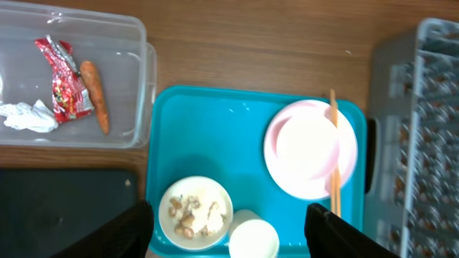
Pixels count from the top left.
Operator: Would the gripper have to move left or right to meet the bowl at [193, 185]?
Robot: I'd say left.
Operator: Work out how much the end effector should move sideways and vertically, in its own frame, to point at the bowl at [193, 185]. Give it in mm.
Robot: Go 65 mm left and 203 mm down.
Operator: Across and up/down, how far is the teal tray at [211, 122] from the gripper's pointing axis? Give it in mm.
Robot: Move 35 mm left and 106 mm down.
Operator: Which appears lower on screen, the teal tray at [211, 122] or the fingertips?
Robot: In the 2D image, the fingertips appear lower than the teal tray at [211, 122].
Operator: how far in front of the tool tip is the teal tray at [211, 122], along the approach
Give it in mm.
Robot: Around 325 mm to go.
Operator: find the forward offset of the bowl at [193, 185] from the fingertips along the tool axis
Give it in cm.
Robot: 26.2 cm along the approach axis.
